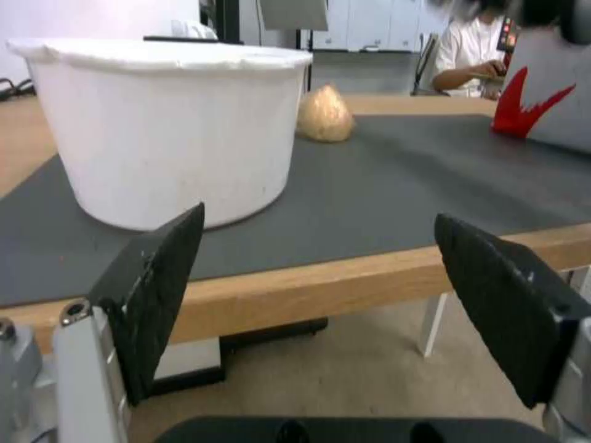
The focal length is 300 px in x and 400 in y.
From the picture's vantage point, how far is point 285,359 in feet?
3.804

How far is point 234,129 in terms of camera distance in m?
0.198

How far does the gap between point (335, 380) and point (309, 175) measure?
91.8 centimetres

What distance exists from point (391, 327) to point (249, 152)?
4.149ft

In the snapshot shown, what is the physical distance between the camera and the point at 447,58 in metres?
2.016

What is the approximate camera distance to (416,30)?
3023 millimetres

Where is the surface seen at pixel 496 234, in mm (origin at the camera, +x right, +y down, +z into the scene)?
(165, 7, 245)

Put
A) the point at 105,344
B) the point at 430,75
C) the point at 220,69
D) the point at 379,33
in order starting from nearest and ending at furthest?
the point at 105,344 → the point at 220,69 → the point at 430,75 → the point at 379,33

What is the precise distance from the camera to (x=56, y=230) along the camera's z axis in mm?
214

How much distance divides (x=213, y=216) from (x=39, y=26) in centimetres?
70.5

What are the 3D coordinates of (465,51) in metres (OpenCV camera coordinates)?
(1.138, -0.866, 1.999)

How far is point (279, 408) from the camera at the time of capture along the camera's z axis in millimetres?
1007

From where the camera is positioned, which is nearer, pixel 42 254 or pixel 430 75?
pixel 42 254

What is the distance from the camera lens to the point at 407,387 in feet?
3.599

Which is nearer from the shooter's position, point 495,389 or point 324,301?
point 324,301

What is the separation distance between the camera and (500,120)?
1.752 feet

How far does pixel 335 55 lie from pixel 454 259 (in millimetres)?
3112

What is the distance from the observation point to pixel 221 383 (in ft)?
3.493

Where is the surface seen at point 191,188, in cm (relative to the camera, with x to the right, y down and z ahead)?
(-7.1, -1.8, 20.3)

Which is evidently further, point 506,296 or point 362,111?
point 362,111

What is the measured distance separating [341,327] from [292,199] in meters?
1.105

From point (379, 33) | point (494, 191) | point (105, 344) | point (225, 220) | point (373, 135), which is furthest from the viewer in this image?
point (379, 33)

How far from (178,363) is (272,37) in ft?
7.327
